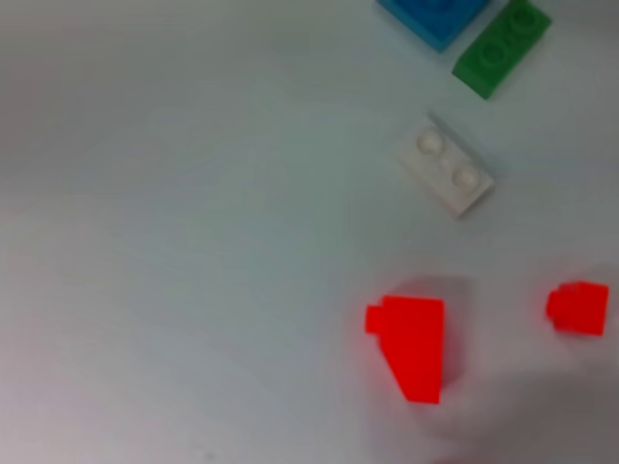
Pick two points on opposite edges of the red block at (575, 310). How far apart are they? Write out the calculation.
True size ≈ 1.5 cm
Opposite edges: (573, 332), (579, 283)
Size in the image = √((579 − 573)² + (332 − 283)²) = 49 px
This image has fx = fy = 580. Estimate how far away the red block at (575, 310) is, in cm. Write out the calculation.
Depth = focal length × true size ÷ size in the image = 580 × 1.5 ÷ 49 = 17.8 cm
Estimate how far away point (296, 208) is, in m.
0.20
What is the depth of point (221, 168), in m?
0.20
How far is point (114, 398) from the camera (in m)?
0.19
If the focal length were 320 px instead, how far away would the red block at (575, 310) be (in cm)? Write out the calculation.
Depth = focal length × true size ÷ size in the image = 320 × 1.5 ÷ 49 = 9.8 cm
